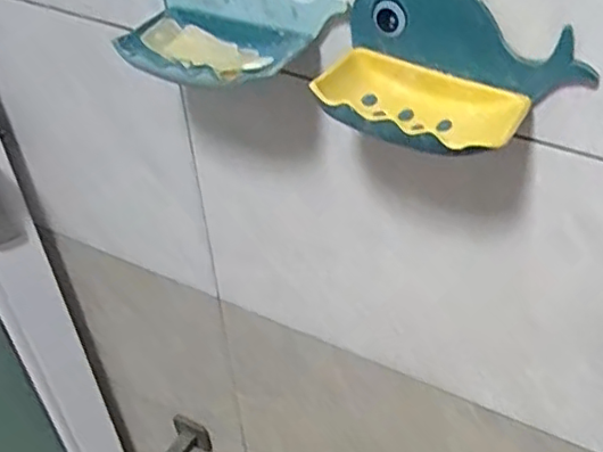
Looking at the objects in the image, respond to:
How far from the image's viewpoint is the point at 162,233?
86.0 centimetres

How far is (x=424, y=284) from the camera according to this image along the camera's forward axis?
573mm

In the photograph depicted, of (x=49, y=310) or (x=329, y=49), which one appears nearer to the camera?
(x=329, y=49)

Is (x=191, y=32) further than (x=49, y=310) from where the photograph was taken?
No

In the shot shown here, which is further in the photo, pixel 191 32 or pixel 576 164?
pixel 191 32

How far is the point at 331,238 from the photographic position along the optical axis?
2.028ft

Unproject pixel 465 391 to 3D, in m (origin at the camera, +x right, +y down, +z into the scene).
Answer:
(0.160, 0.160, 0.629)

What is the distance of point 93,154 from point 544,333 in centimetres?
53.4

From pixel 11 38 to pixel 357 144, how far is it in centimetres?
38.8

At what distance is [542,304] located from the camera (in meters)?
0.54

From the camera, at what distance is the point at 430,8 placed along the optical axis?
42.7 cm

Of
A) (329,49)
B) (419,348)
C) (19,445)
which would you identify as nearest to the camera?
(329,49)

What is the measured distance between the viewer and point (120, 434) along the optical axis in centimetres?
111.2

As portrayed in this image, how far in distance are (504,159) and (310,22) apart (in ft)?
0.54

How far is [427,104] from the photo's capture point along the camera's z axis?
0.45m

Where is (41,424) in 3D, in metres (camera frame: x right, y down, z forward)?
(-0.406, 0.313, 1.075)

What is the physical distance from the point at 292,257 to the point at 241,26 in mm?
234

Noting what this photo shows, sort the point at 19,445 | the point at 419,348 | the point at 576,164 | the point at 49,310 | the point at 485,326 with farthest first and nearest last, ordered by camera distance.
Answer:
the point at 19,445 > the point at 49,310 > the point at 419,348 > the point at 485,326 > the point at 576,164

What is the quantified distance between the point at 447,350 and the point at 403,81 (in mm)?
270

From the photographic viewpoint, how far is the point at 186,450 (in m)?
1.00

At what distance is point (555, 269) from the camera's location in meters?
0.51

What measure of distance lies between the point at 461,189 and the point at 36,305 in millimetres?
663

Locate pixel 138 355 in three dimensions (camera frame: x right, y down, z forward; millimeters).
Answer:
(-239, 194, 1008)
